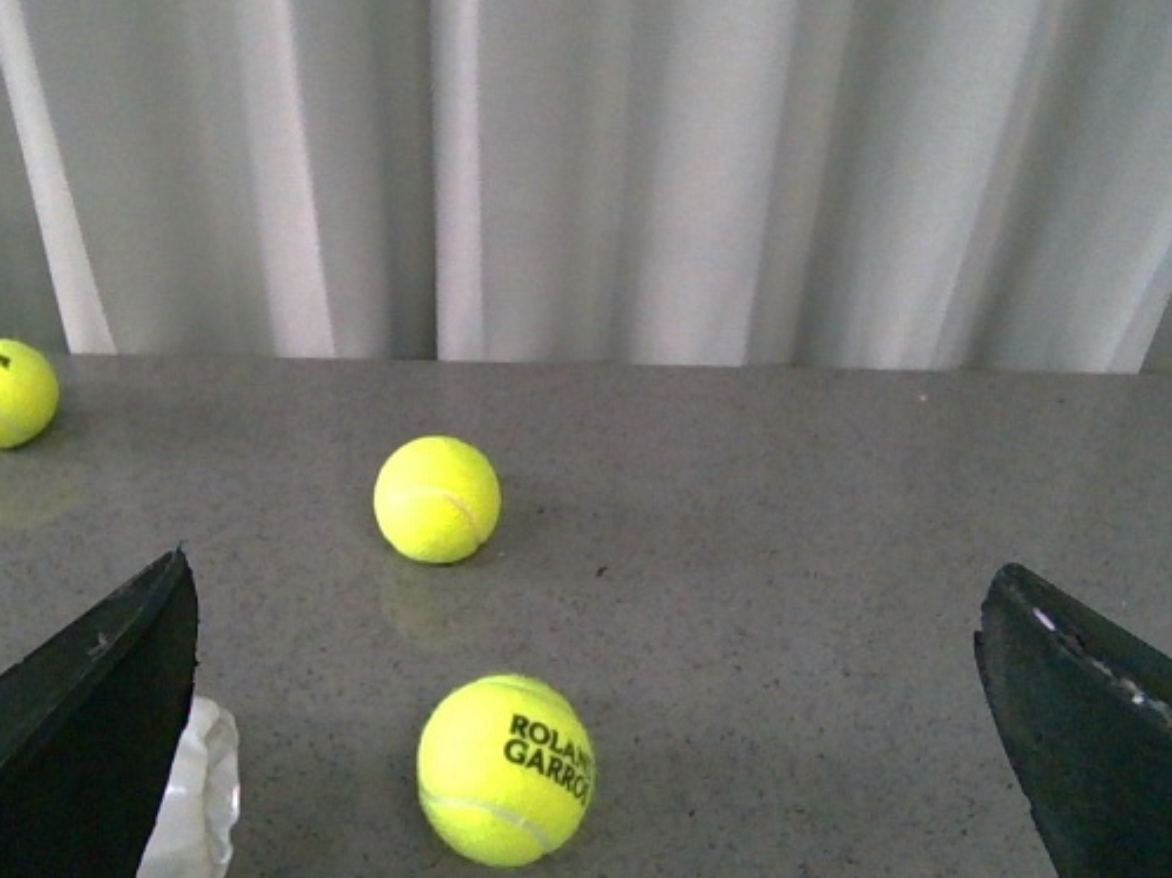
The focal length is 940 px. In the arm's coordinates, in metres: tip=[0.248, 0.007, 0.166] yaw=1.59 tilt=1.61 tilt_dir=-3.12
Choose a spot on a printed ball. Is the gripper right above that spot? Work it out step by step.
Printed ball: at (507, 766)
Where the gripper would land: below the image
Error right in the image ≈ -0.010 m
Error up in the image ≈ 0.149 m
Image right, in the arm's axes = (cos(yaw), sin(yaw)) = (cos(1.59), sin(1.59)) = (-0.019, 1.000)
Image up, in the arm's axes = (-sin(yaw), cos(yaw)) = (-1.000, -0.019)
Move = error right × image right + error up × image up = -0.010 × (-0.019, 1.000) + 0.149 × (-1.000, -0.019) = (-0.149, -0.013) m
Goal = tip + move = (0.248, 0.007) + (-0.149, -0.013) = (0.099, -0.006) m
Distance to move = √((-0.149)² + (-0.013)²) = 0.150 m
Lined up (within 0.02 m)? 0.150 ≥ 0.02, so no
